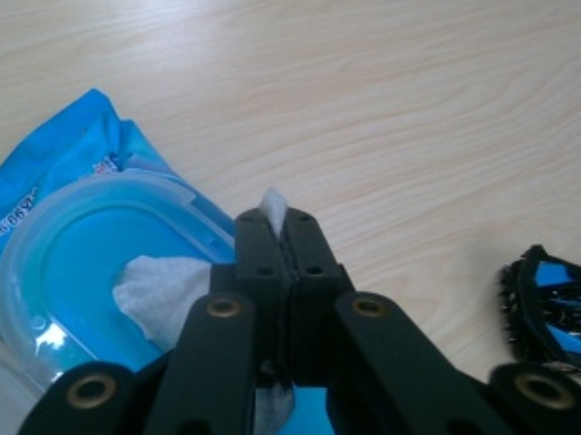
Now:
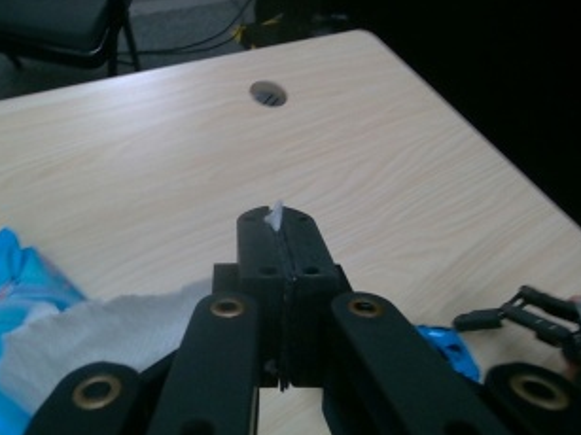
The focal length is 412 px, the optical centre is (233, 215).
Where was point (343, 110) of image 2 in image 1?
[493, 7]
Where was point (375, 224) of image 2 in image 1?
[547, 148]
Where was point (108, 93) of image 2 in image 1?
out of view
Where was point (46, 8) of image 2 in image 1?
out of view
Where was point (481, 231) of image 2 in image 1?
out of view
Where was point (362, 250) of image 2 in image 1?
[536, 178]
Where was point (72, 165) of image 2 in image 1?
[165, 35]
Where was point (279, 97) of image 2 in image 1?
out of view
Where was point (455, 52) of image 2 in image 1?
out of view
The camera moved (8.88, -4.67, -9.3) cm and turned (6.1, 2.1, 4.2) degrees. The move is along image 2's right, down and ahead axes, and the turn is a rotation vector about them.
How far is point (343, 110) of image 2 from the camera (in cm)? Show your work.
In image 1: (493, 7)
Lens distortion: small
Corrected for the turn = (493, 7) rotated by (-6.1, -2.1, -4.2) degrees = (448, 47)
Shift in x = 448 − 343 = 105 px
Pixels from centre = 448 − 233 = 215 px
Depth = (focal length × move right − pixels from centre × move ahead) / shift = (412 × 8.88 − 215 × (-9.3)) / 105 = (3658.56 − (-1999.5)) / 105 = 5658.06 / 105 = 53.9 cm
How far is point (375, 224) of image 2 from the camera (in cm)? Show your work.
In image 1: (547, 148)
Lens distortion: small
Corrected for the turn = (547, 148) rotated by (-6.1, -2.1, -4.2) degrees = (516, 172)
Shift in x = 516 − 375 = 141 px
Pixels from centre = 516 − 233 = 283 px
Depth = (focal length × move right − pixels from centre × move ahead) / shift = (412 × 8.88 − 283 × (-9.3)) / 141 = (3658.56 − (-2631.9)) / 141 = 6290.46 / 141 = 44.6 cm
